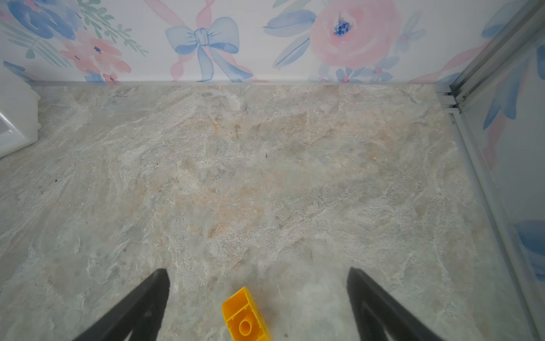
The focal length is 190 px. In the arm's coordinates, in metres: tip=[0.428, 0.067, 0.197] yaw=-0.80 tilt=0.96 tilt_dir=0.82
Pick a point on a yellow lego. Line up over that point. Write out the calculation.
Yellow lego: pixel (243, 317)
Where the gripper would land: (268, 279)
Offset right in the picture ≈ -0.026 m
Offset up in the picture ≈ -0.034 m
Picture right, in the arm's axes = (cos(yaw), sin(yaw)) = (cos(-0.80), sin(-0.80)) = (0.697, -0.717)
Picture up, in the arm's axes = (-sin(yaw), cos(yaw)) = (0.717, 0.697)
Move = offset right × picture right + offset up × picture up = -0.026 × (0.697, -0.717) + (-0.034) × (0.717, 0.697) = (-0.042, -0.005) m
Goal = tip + move = (0.428, 0.067) + (-0.042, -0.005) = (0.386, 0.062) m
Length of the move = √((-0.042)² + (-0.005)²) = 0.042 m
Lined up before moving (within 0.02 m)? 0.042 ≥ 0.02, so no
